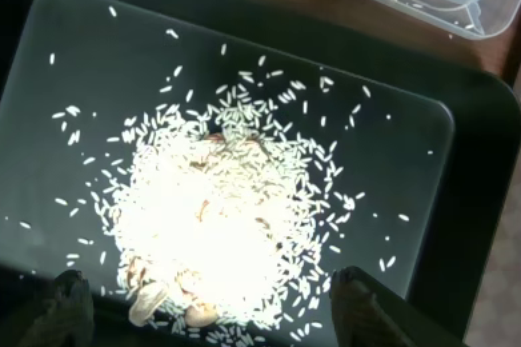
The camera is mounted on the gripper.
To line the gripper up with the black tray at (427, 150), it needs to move 5 inches right.
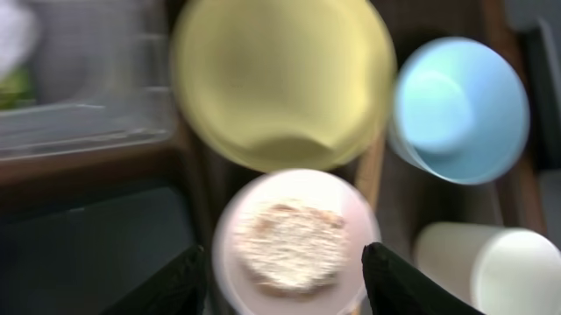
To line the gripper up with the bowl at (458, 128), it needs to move 7 inches right.
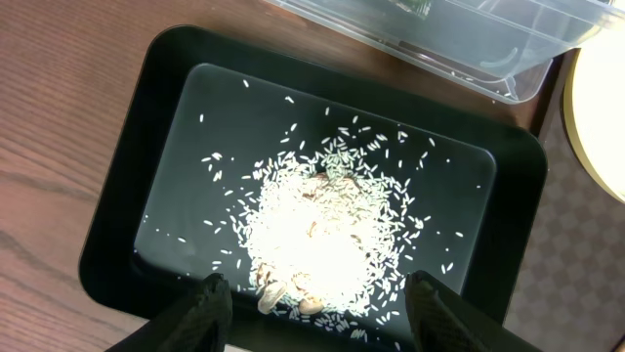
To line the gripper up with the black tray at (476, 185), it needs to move 5 inches right.
